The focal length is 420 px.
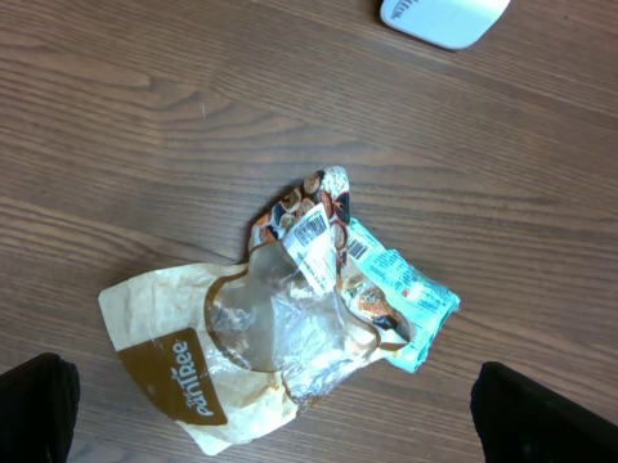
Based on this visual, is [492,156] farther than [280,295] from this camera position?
Yes

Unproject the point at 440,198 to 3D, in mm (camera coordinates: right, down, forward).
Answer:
(114, -29, 375)

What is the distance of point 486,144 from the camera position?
15.34 inches

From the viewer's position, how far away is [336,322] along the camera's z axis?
0.291 meters

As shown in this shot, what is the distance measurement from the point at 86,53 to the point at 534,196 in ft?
1.321

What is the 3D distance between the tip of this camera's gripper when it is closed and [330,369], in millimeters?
203

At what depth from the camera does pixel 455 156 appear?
38.1 centimetres

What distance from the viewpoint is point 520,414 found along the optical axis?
8.2cm

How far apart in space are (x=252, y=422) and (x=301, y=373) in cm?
4.4

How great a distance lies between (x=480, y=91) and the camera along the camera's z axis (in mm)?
393

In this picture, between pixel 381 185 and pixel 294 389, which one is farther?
pixel 381 185

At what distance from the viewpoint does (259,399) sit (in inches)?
10.57

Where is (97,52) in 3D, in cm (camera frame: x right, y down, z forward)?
(-16.7, -14.1, 31.4)

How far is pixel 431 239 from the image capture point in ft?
1.212

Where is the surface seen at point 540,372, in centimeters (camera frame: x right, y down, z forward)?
(20.3, 12.5, 38.5)

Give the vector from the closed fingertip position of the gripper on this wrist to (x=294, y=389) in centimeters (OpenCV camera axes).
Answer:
(-0.1, 7.0, 18.1)

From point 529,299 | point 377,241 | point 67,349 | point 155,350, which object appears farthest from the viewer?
point 529,299

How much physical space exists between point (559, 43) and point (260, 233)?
343 millimetres

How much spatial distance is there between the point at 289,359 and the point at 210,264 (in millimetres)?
98

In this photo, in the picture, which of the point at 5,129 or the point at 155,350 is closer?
the point at 155,350

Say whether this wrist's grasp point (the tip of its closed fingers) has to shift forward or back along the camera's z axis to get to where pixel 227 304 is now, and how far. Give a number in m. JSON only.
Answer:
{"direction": "forward", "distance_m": 0.191}

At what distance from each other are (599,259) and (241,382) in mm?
350

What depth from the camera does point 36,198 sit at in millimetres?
296

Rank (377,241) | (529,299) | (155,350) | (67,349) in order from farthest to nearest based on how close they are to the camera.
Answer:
(529,299), (377,241), (67,349), (155,350)

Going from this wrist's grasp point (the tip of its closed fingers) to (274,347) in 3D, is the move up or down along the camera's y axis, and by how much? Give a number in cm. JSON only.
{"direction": "down", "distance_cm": 4.3}

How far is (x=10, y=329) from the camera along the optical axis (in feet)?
0.938

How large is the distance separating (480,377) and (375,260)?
23.2cm
